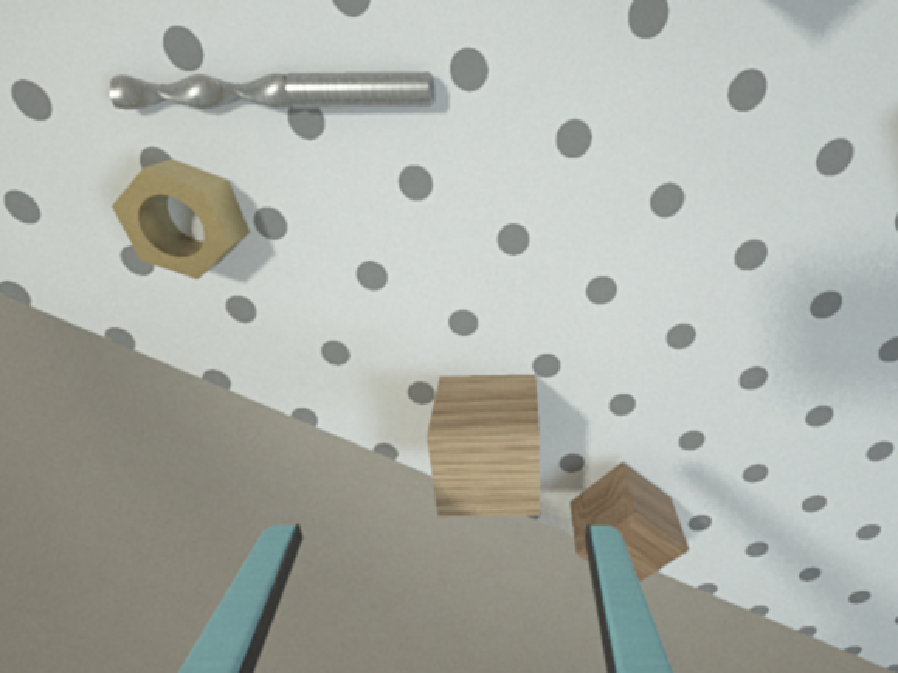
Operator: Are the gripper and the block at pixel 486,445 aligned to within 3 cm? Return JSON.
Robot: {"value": true}
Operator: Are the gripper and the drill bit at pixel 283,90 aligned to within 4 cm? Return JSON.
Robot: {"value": false}
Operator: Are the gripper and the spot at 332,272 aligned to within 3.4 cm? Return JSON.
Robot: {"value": false}
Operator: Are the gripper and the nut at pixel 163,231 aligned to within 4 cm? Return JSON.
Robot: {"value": false}
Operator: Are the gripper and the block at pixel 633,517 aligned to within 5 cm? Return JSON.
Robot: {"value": false}
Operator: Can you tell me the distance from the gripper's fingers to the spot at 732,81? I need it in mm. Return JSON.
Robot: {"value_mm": 129}
